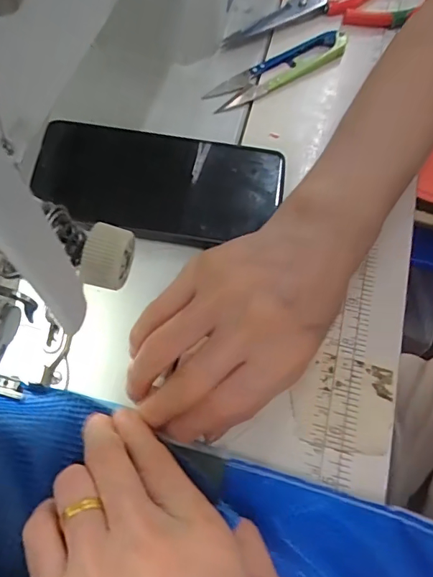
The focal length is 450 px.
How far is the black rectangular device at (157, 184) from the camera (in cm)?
29.5
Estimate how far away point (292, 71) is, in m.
0.339
